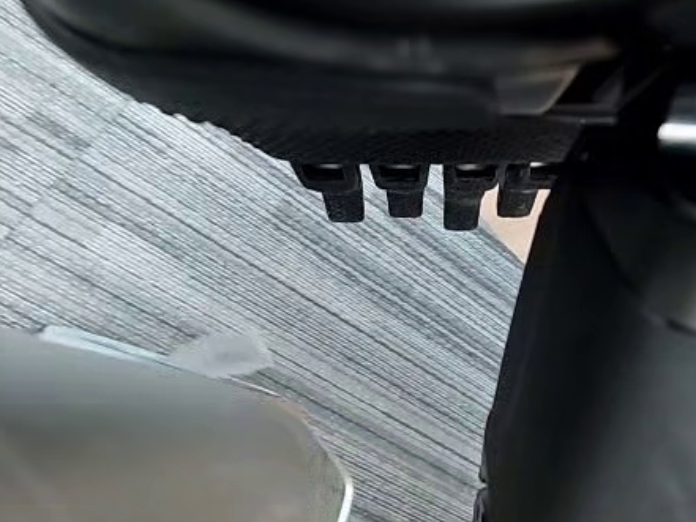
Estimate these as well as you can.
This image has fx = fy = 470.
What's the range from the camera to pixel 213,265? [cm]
47 centimeters.
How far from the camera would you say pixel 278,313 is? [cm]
48 centimeters.
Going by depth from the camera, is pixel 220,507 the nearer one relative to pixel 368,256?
Yes.
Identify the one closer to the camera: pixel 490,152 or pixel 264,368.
Pixel 490,152.
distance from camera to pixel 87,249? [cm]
44 centimeters.
